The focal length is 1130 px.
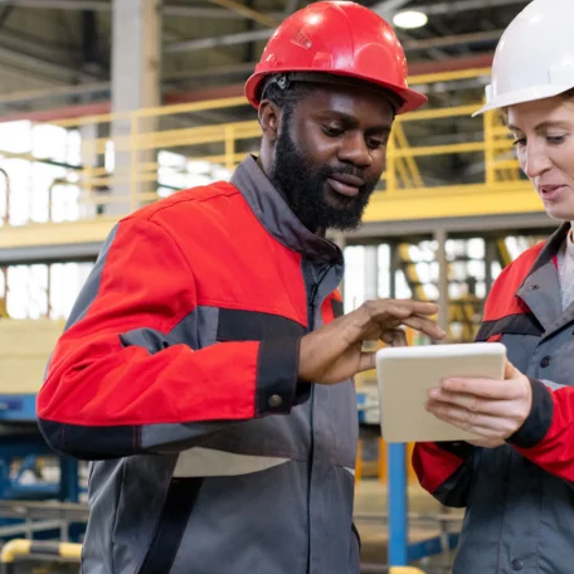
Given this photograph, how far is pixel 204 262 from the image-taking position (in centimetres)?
216

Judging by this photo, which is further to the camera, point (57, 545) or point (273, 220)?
point (57, 545)

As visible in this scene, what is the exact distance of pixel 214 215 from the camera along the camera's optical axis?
7.40 feet

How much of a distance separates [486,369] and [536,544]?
48 centimetres

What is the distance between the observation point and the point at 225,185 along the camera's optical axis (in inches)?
95.7

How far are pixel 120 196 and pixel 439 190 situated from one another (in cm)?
457

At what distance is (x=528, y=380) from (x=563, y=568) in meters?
0.41

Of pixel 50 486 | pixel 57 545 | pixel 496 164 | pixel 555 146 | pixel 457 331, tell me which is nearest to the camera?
pixel 555 146

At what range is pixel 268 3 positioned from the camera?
24.6 meters

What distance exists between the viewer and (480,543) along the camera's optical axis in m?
2.27

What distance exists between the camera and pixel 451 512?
8.56m

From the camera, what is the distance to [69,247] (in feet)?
43.0

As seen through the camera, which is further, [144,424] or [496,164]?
[496,164]

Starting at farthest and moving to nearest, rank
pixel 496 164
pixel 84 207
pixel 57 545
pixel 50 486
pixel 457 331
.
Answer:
pixel 84 207, pixel 457 331, pixel 50 486, pixel 496 164, pixel 57 545

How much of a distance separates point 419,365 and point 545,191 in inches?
25.0

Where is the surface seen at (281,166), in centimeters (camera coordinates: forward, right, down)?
(236, -1, -25)

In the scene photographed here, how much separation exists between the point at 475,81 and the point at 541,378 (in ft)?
67.3

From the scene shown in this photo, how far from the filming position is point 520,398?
1.93 m

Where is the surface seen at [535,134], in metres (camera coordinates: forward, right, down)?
(2.30, 0.51, -0.31)

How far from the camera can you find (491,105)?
2.37 m

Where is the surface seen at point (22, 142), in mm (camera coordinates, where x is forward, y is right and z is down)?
(23250, -5481, -2982)

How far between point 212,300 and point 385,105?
58cm

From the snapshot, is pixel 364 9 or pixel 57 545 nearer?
pixel 364 9
